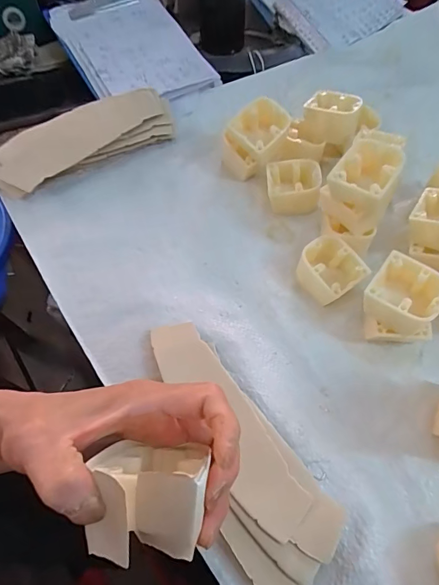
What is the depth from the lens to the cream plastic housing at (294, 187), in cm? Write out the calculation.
Edges: (294, 159), (294, 215)
Physical span across the view ≈ 5.9 cm
Span in the image = 215 − 159 = 56 px
Focal length ≈ 390 px
Depth = focal length × physical span / span in the image = 390 × 5.9 / 56 = 41.1 cm
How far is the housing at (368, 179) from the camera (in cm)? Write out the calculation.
Edges: (393, 143), (349, 230)
Physical span across the view ≈ 8.8 cm
Span in the image = √((393 − 349)² + (230 − 143)²) = 97 px
Depth = focal length × physical span / span in the image = 390 × 8.8 / 97 = 35.4 cm
